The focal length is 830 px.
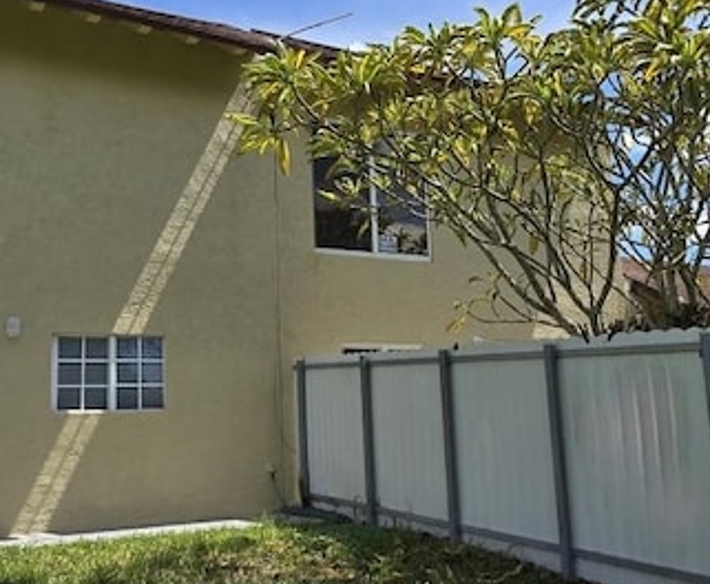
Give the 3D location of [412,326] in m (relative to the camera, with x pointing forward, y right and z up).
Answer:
(13.26, 0.90, -0.55)

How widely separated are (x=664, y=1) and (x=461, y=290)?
728cm

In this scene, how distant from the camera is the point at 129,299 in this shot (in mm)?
10928

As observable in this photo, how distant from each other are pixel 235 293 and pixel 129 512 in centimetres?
330

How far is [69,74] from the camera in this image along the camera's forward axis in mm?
10974

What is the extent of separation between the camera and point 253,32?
41.2 feet

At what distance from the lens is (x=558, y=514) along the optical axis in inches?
283

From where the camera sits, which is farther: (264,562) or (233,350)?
(233,350)

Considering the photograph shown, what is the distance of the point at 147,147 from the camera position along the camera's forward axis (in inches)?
450

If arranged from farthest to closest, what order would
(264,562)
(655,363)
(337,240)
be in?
(337,240), (264,562), (655,363)

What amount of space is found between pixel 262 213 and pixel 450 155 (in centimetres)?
409

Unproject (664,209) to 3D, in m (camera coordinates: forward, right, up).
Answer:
(8.20, 3.00, 0.80)

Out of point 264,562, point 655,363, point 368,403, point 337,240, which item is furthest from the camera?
point 337,240

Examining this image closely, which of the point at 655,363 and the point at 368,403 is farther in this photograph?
the point at 368,403

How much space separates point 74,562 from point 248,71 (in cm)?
517

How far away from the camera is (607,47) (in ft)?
23.4

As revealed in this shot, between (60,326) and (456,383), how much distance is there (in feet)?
16.7

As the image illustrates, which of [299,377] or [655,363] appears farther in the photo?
[299,377]

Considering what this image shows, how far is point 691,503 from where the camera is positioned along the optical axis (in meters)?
6.06

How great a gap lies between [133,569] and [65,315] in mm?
4059

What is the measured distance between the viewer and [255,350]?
38.7 feet

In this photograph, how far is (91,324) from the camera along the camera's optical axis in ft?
34.8

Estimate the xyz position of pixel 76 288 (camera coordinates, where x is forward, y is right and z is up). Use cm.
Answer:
(1058, -359, 4)
